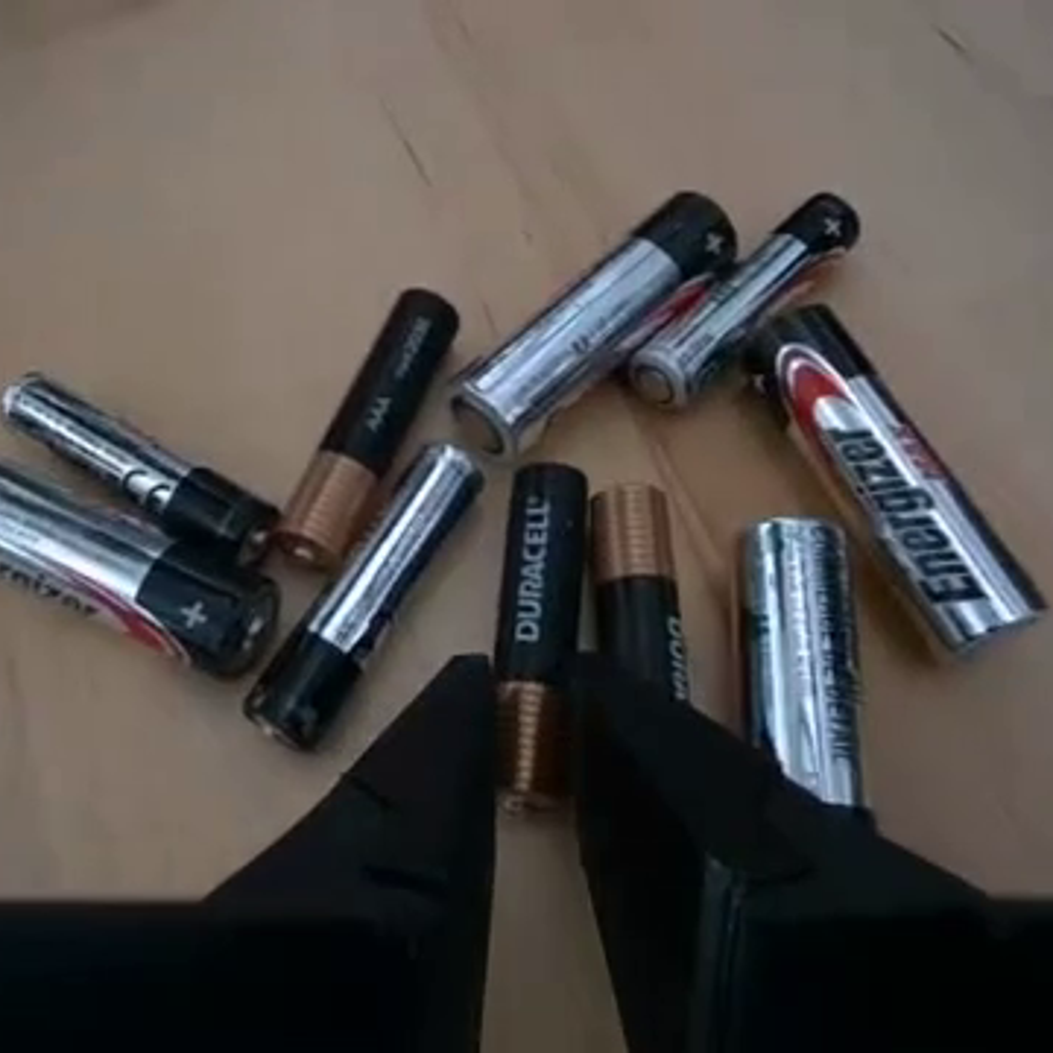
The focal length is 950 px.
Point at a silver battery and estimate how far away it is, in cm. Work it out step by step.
Position in the image: (797, 639)
Edges: (746, 668), (857, 659)
Size in the image = √((857 - 746)² + (668 - 659)²) = 111 px
Real size ≈ 1.2 cm
Depth = focal length × real size / size in the image = 950 × 1.2 / 111 = 10.3 cm
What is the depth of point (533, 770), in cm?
10.6
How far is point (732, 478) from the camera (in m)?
0.131
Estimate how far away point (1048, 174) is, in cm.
15.4
